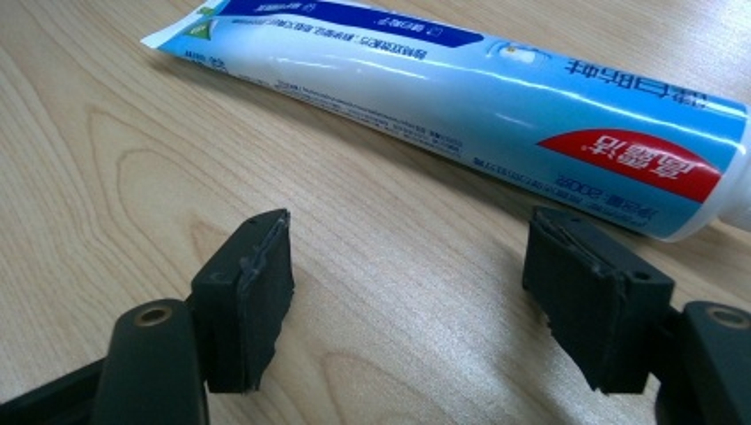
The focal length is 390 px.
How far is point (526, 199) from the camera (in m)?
0.120
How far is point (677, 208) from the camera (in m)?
0.090
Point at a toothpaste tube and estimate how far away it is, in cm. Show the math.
Location: (461, 98)
Edges: (440, 155), (473, 32)
Apparent size = √((473 − 440)² + (155 − 32)²) = 127 px
True size ≈ 3.6 cm
Distance from the camera = focal length × true size ÷ apparent size = 390 × 3.6 ÷ 127 = 11.1 cm
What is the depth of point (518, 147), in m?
0.102
